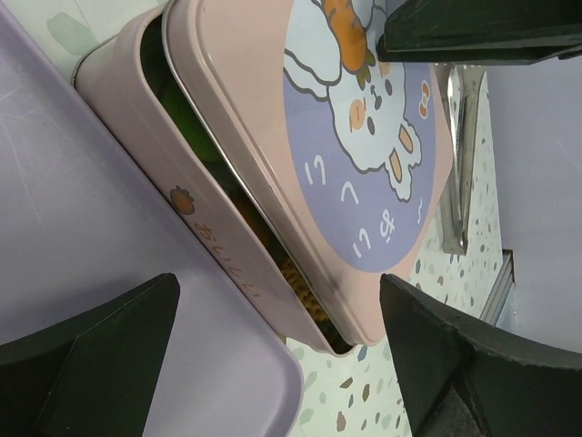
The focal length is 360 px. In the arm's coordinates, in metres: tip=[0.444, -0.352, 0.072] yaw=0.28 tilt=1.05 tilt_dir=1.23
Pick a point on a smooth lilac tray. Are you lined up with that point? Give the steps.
Smooth lilac tray: pixel (89, 231)
Going straight down, the gripper lands at: (258, 275)
Offset right in the image ≈ -0.056 m
Offset up in the image ≈ 0.020 m
Image right, in the arm's axes = (cos(yaw), sin(yaw)) = (cos(0.28), sin(0.28)) = (0.961, 0.276)
Image up, in the arm's axes = (-sin(yaw), cos(yaw)) = (-0.276, 0.961)
Move = offset right × image right + offset up × image up = -0.056 × (0.961, 0.276) + 0.020 × (-0.276, 0.961) = (-0.059, 0.004) m
Target = tip + move = (0.444, -0.352) + (-0.059, 0.004) = (0.385, -0.348) m
Distance to move = √((-0.059)² + 0.004²) = 0.059 m
Lined up (within 0.02 m)? 0.059 ≥ 0.02, so no
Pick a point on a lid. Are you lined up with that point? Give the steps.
Lid: pixel (332, 136)
Going straight down, the gripper lands at: (258, 275)
Offset right in the image ≈ 0.026 m
Offset up in the image ≈ 0.061 m
Image right, in the arm's axes = (cos(yaw), sin(yaw)) = (cos(0.28), sin(0.28)) = (0.961, 0.276)
Image up, in the arm's axes = (-sin(yaw), cos(yaw)) = (-0.276, 0.961)
Move = offset right × image right + offset up × image up = 0.026 × (0.961, 0.276) + 0.061 × (-0.276, 0.961) = (0.008, 0.066) m
Target = tip + move = (0.444, -0.352) + (0.008, 0.066) = (0.452, -0.286) m
Distance to move = √(0.008² + 0.066²) = 0.066 m
Lined up (within 0.02 m)? 0.066 ≥ 0.02, so no
